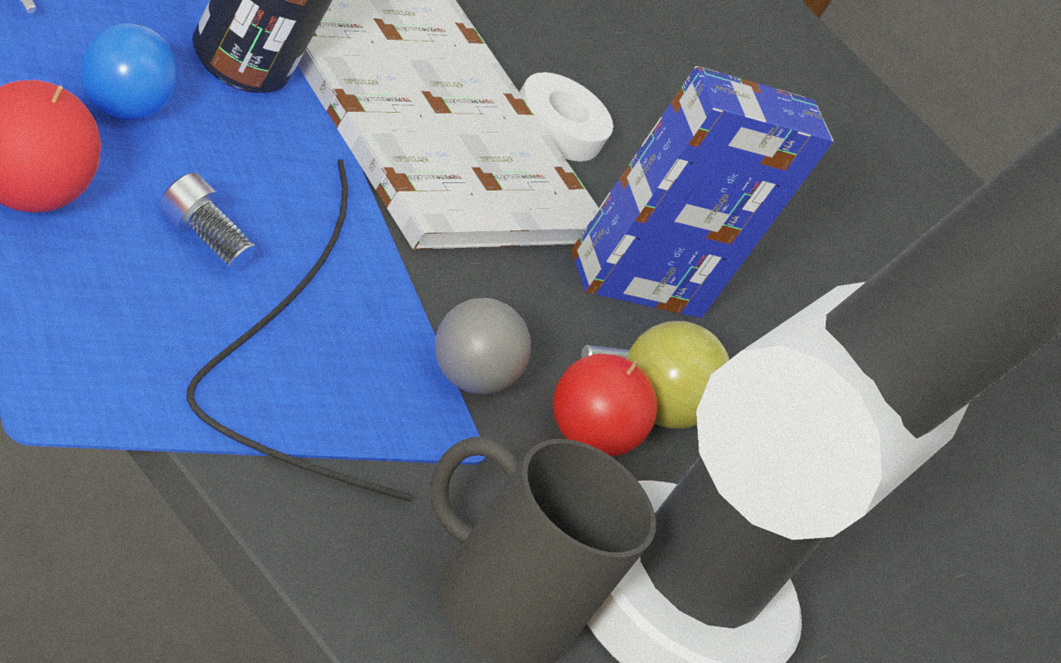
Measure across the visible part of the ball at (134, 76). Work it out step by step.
True span ≈ 5.6 cm
Edges: (95, 37), (163, 105)
Apparent span = √((163 − 95)² + (105 − 37)²) = 96 px
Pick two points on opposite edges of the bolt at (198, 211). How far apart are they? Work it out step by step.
True span ≈ 6.2 cm
Edges: (171, 184), (247, 260)
Apparent span = √((247 − 171)² + (260 − 184)²) = 107 px
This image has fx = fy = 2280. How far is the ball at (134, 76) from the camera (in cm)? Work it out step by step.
Distance = focal length × true span ÷ apparent span = 2280 × 5.6 ÷ 96 = 133.0 cm
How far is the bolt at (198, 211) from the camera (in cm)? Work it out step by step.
Distance = focal length × true span ÷ apparent span = 2280 × 6.2 ÷ 107 = 132.1 cm
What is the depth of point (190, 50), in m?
1.460
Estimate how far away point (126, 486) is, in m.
2.153
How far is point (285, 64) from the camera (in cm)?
144.6
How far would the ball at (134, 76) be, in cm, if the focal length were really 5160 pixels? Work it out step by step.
Distance = focal length × true span ÷ apparent span = 5160 × 5.6 ÷ 96 = 301.0 cm
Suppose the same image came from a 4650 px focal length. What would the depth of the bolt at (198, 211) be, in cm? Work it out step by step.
Distance = focal length × true span ÷ apparent span = 4650 × 6.2 ÷ 107 = 269.4 cm
